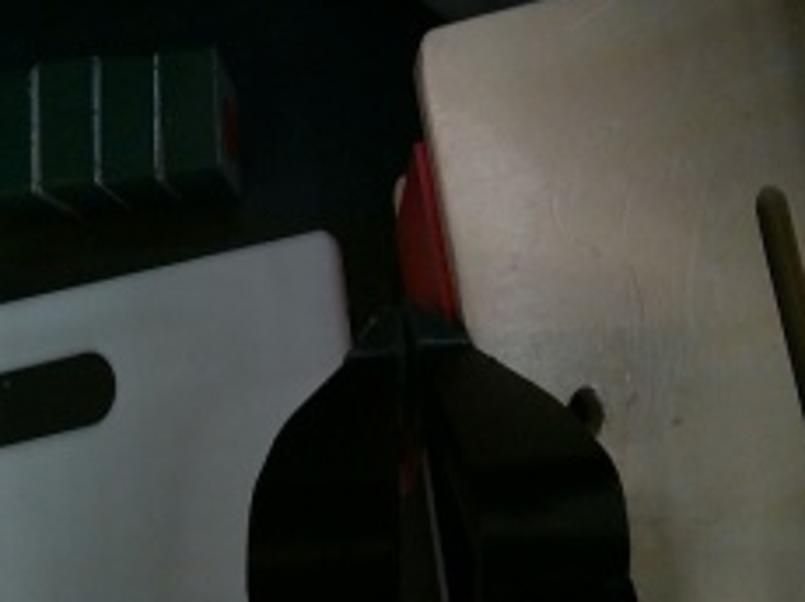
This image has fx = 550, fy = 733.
Determine whether the dark green block at [197, 92] is narrower than 1 centimeter.
No

